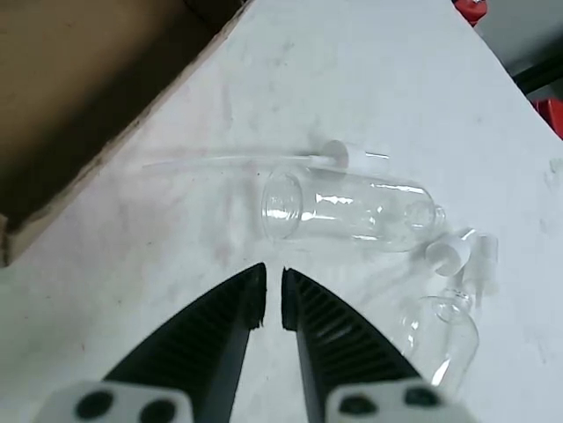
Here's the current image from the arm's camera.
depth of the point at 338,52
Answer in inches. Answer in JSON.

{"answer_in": 11}

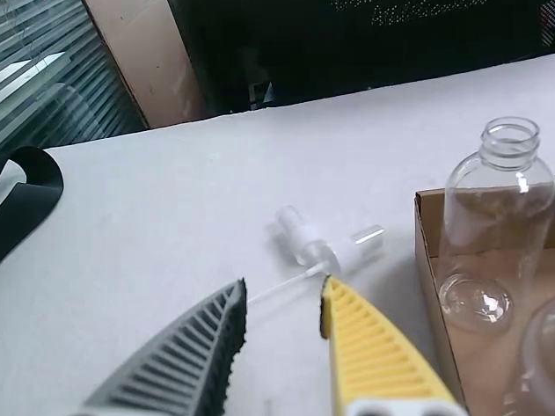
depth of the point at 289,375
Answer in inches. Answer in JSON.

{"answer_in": 9}

